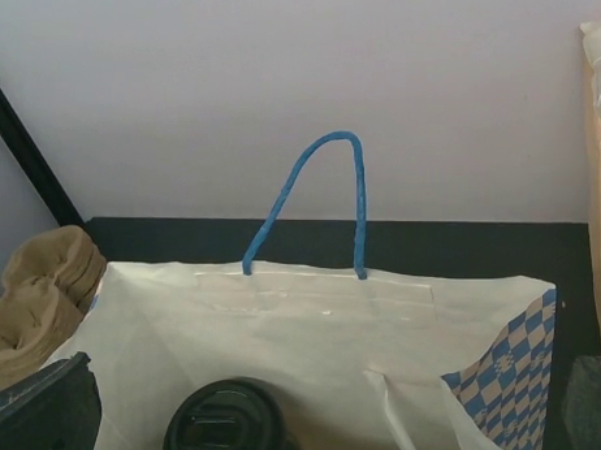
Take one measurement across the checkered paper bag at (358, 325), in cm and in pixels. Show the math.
Actual span ≈ 27.4 cm
Endpoints: (82, 325), (552, 325)
Span in the image = 552 - 82 = 470 px
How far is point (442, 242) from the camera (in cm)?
69.0
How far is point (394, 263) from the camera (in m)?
0.679
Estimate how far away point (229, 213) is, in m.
0.848
